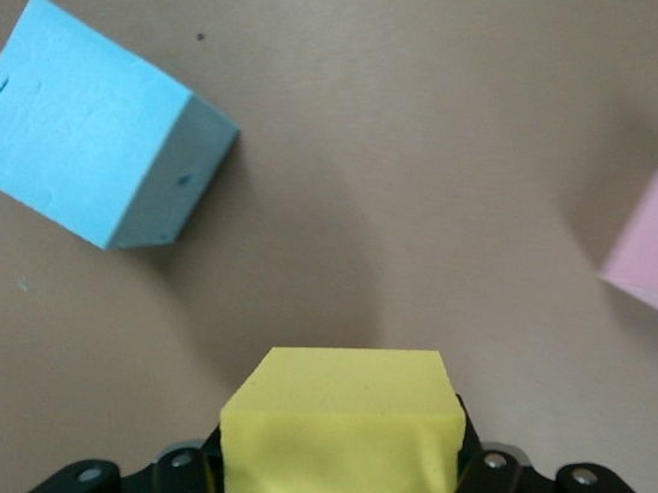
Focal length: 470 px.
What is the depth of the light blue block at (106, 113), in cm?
15.4
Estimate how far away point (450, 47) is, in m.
0.211
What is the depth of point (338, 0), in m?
0.207
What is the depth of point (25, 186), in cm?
15.0
